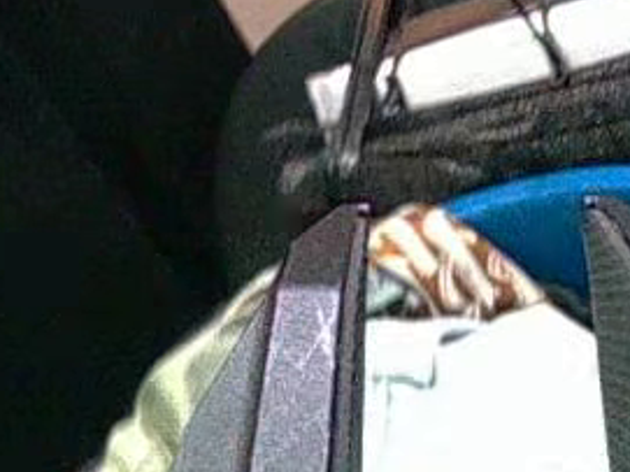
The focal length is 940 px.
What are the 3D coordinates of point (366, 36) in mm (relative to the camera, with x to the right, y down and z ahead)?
(26, -102, 474)

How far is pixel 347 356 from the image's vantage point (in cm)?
8.3

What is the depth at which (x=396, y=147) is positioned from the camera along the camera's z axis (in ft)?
1.522

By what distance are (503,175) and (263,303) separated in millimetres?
359

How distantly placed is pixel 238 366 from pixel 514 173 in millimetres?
362

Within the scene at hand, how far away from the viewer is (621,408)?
95 mm

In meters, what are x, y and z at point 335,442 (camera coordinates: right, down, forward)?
(0.002, 0.016, 0.076)

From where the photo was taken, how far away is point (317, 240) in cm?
9.7

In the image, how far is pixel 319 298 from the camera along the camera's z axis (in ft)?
0.288

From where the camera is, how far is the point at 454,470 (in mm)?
323

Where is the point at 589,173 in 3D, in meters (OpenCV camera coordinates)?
(0.113, -0.026, 0.382)

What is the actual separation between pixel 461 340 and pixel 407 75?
151 millimetres

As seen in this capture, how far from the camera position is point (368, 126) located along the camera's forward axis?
473 millimetres

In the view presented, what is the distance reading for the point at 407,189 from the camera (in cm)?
46.3

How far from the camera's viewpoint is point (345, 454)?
7.6cm
